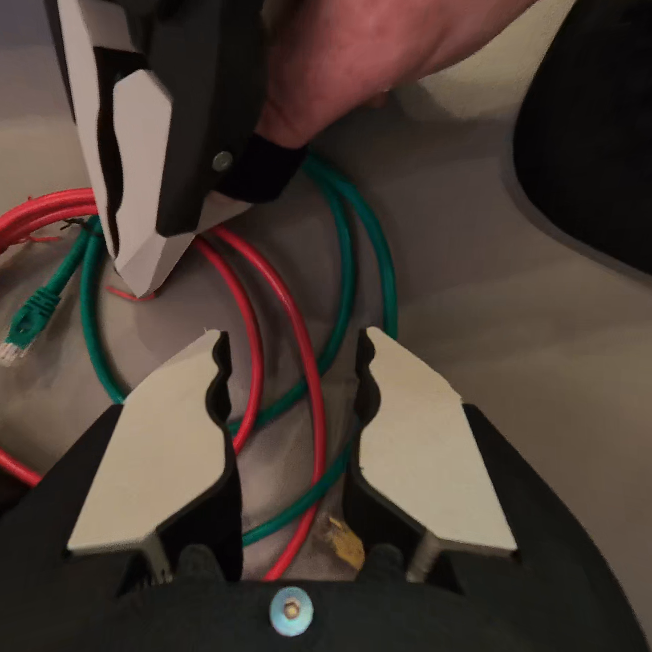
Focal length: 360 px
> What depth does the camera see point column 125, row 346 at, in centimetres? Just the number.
16.9
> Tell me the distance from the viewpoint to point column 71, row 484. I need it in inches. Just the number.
2.5
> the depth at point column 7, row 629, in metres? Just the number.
0.042
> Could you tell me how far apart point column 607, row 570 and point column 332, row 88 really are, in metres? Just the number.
0.119
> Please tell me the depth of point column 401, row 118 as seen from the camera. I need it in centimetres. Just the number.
17.8
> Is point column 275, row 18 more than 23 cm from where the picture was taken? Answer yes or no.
No.
